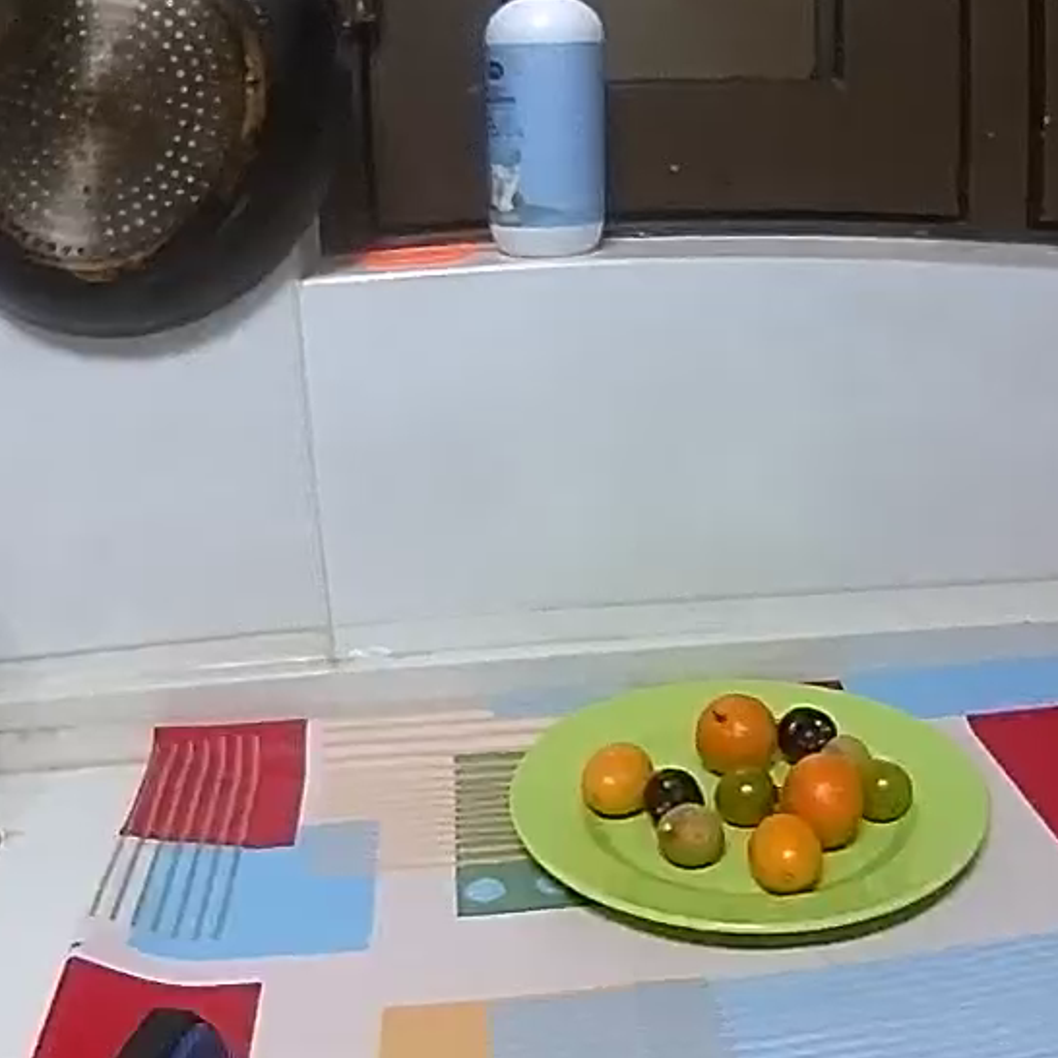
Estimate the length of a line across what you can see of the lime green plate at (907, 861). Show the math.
Real size ≈ 21.8 cm
Opposite edges: (510, 809), (987, 809)
Size in pixels = 987 − 510 = 477 px
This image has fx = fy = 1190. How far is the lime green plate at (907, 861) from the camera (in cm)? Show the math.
Distance from the camera = focal length × real size / size in pixels = 1190 × 21.8 / 477 = 54.4 cm
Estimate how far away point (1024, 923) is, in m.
0.479
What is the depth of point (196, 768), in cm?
58.4
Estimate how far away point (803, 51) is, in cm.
59.7
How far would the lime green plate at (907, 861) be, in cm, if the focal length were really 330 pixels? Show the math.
Distance from the camera = focal length × real size / size in pixels = 330 × 21.8 / 477 = 15.1 cm
